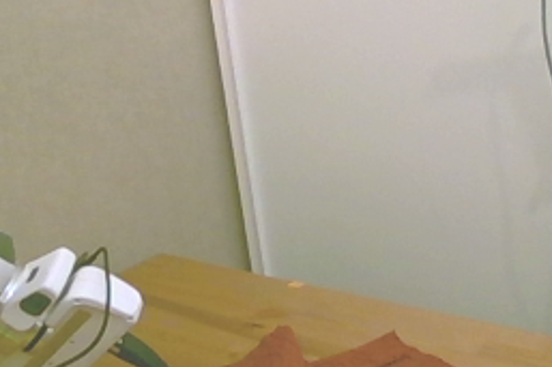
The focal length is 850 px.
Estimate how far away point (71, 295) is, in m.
0.836
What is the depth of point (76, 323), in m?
0.869
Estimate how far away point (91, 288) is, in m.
0.843
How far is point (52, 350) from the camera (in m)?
0.891
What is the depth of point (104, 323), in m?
0.861
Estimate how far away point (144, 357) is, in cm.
90.2
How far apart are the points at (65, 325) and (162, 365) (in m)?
0.116
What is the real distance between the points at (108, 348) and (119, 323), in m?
0.049
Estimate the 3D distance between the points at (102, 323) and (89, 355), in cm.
5.1
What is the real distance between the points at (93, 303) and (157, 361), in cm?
11.8
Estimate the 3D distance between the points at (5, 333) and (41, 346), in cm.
5.6
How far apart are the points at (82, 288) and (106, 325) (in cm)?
5.0
